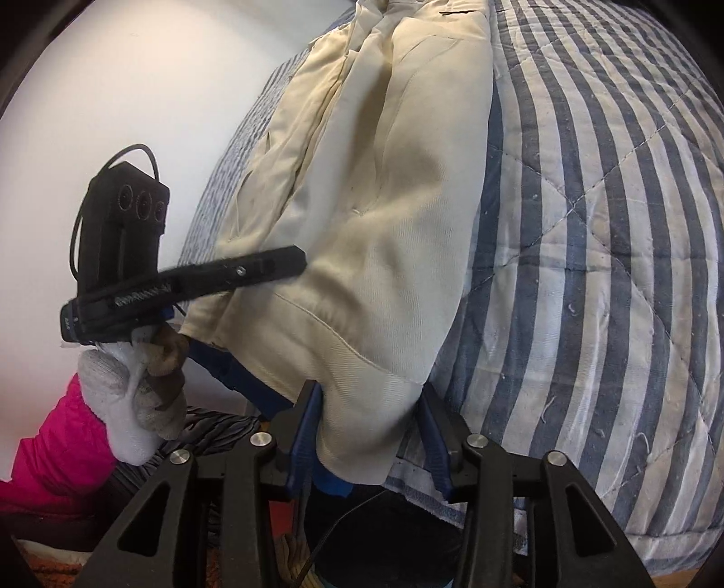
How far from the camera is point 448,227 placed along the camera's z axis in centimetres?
9.7

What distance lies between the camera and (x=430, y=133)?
0.098m

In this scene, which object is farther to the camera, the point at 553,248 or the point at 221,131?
the point at 221,131

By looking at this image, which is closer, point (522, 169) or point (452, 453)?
point (452, 453)

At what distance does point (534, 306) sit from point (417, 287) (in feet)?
0.146

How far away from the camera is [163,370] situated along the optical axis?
0.157 m

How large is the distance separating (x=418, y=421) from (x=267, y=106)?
0.603 m

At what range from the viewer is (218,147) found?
49.9 centimetres

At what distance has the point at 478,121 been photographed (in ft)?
0.317

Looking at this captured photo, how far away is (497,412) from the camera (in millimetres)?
88

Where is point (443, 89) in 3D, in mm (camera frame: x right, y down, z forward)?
(37, -107, 98)

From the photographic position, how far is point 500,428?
0.086 m

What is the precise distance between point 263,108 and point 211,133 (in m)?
0.152

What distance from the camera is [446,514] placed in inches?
3.48

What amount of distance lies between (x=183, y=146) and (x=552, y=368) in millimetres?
725

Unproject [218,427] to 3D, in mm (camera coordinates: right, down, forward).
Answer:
(-259, 203, 413)
